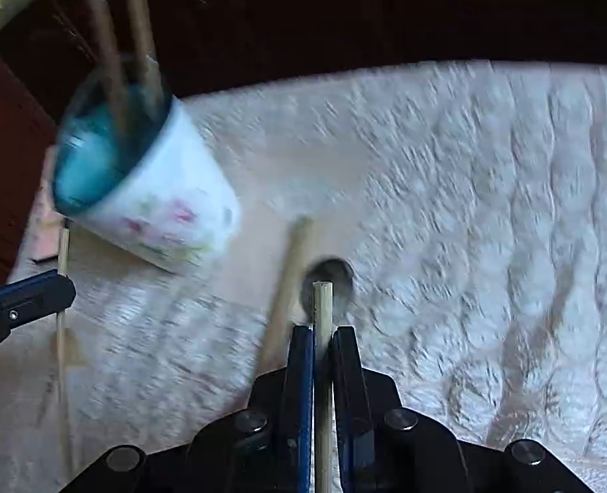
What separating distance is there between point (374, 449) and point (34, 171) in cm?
137.9

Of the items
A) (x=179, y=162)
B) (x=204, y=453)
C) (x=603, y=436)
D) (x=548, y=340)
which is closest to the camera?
(x=204, y=453)

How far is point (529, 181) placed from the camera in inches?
9.39

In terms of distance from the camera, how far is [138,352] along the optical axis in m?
0.30

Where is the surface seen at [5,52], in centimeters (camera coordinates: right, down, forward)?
(-89.8, -56.7, 87.8)

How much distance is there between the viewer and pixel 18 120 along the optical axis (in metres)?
1.01

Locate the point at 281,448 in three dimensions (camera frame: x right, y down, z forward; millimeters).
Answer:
(-5, 41, 76)

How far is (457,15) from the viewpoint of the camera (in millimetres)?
625

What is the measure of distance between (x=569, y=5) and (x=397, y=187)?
630mm

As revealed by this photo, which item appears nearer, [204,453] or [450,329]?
[204,453]

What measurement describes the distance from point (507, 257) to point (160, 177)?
0.23 meters

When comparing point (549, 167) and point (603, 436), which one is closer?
point (603, 436)

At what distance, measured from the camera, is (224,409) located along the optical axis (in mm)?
252

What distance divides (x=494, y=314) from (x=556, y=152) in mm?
117

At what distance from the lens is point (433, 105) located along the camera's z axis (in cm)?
27.1

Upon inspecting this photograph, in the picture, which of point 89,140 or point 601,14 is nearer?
point 89,140

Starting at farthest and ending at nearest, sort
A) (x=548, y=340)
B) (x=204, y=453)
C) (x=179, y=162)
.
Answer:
(x=179, y=162)
(x=548, y=340)
(x=204, y=453)

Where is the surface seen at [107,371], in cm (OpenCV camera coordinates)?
(-16.3, 10.5, 30.2)

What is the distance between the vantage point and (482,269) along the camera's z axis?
9.38 inches

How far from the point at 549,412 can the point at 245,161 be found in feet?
0.98

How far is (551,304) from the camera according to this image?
8.22 inches

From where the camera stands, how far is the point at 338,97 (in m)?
0.30

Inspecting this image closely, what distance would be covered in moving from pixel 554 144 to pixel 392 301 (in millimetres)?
152
